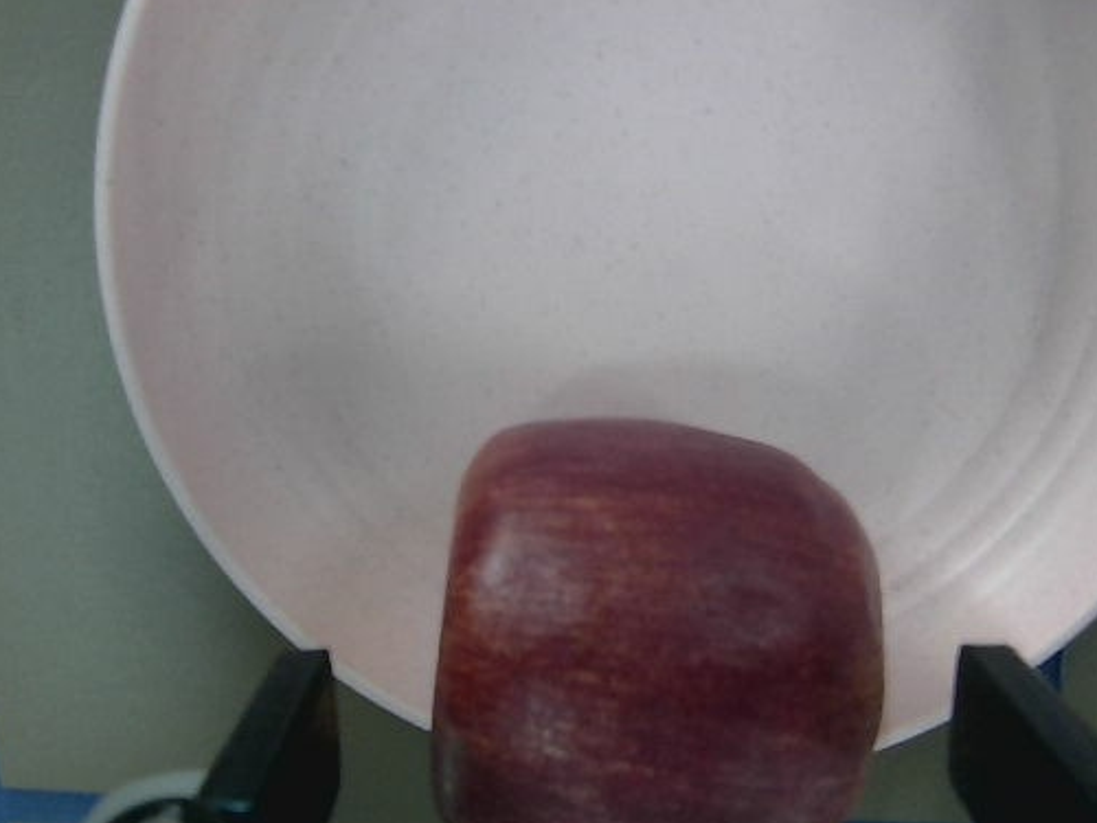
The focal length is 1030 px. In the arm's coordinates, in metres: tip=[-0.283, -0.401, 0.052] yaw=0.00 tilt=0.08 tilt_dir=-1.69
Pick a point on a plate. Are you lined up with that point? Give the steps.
Plate: pixel (863, 192)
Spot straight below the gripper: (640, 679)
Offset right in the picture ~ 0.043 m
Offset up in the picture ~ 0.070 m
Picture right, in the arm's axes = (cos(yaw), sin(yaw)) = (cos(0.00), sin(0.00)) = (1.000, 0.000)
Picture up, in the arm's axes = (-sin(yaw), cos(yaw)) = (0.000, 1.000)
Move = offset right * picture right + offset up * picture up = 0.043 * (1.000, 0.000) + 0.070 * (0.000, 1.000) = (0.043, 0.070) m
Goal = tip + move = (-0.283, -0.401) + (0.043, 0.070) = (-0.240, -0.331) m
Length of the move = sqrt(0.043**2 + 0.070**2) = 0.082 m
Lined up (within 0.02 m)? 0.082 >= 0.02, so no
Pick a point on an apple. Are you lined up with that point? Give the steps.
Apple: pixel (663, 666)
Spot straight below the gripper: (640, 679)
Offset right in the picture ~ 0.002 m
Offset up in the picture ~ 0.013 m
Picture right, in the arm's axes = (cos(yaw), sin(yaw)) = (cos(0.00), sin(0.00)) = (1.000, 0.000)
Picture up, in the arm's axes = (-sin(yaw), cos(yaw)) = (0.000, 1.000)
Move = offset right * picture right + offset up * picture up = 0.002 * (1.000, 0.000) + 0.013 * (0.000, 1.000) = (0.002, 0.013) m
Goal = tip + move = (-0.283, -0.401) + (0.002, 0.013) = (-0.281, -0.388) m
Length of the move = sqrt(0.002**2 + 0.013**2) = 0.013 m
Lined up (within 0.02 m)? 0.013 < 0.02, so yes
